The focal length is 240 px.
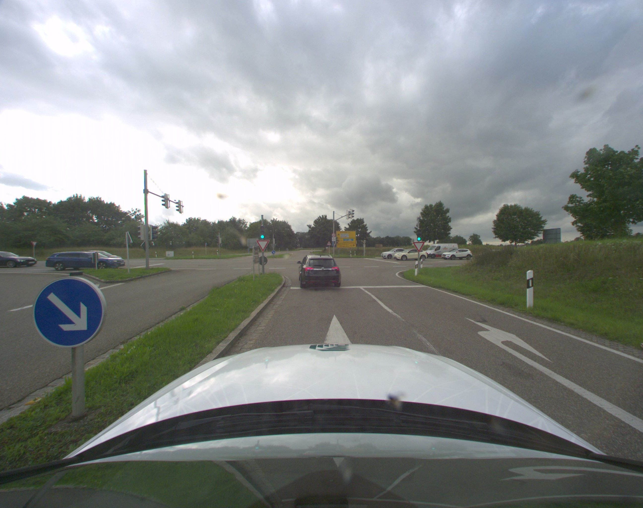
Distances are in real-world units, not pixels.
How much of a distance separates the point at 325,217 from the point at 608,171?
198 feet

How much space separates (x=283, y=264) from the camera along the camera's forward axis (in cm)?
2607

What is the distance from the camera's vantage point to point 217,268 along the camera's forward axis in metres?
21.6

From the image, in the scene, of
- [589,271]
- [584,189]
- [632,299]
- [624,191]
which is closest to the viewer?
[632,299]

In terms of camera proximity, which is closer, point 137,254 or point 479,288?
point 479,288

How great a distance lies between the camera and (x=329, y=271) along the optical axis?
32.8 ft

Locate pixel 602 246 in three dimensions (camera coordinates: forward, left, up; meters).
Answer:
(8.76, -10.08, 0.22)

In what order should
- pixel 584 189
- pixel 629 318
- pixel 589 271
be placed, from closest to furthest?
pixel 629 318, pixel 589 271, pixel 584 189

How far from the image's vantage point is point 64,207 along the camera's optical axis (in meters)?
52.3

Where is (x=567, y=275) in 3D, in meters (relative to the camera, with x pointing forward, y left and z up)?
(8.67, -8.69, -0.81)

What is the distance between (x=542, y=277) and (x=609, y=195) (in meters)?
8.66

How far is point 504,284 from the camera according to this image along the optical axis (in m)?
10.4

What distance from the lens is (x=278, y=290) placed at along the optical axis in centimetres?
946

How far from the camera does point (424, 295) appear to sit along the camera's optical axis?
337 inches

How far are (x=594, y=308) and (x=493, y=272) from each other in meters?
6.15

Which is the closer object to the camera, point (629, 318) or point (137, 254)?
point (629, 318)

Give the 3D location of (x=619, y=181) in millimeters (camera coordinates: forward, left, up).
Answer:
(12794, -15628, 3747)

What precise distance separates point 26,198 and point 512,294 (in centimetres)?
7972

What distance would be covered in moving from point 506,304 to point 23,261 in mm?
36062

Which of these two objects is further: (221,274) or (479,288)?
(221,274)

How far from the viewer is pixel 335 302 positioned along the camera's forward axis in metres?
7.57

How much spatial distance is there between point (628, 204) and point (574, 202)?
270 centimetres

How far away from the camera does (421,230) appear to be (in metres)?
51.0
